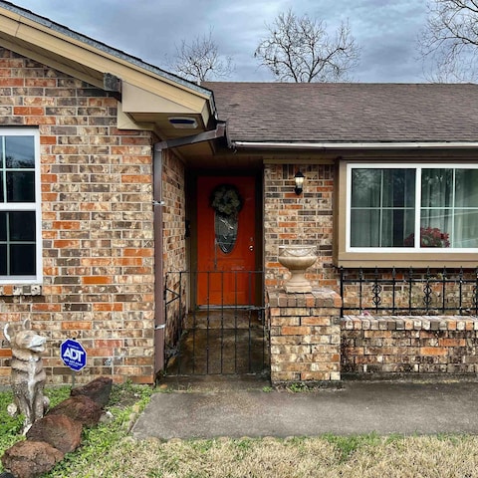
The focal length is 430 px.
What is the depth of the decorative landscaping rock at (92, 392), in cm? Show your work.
Edges: (72, 389), (108, 403)
Actual span ≈ 33.3 cm
Span in the image = √((108 − 72)² + (403 − 389)²) = 39 px
Distance from the camera = focal length × actual span / span in the image = 430 × 33.3 / 39 = 367.2 cm
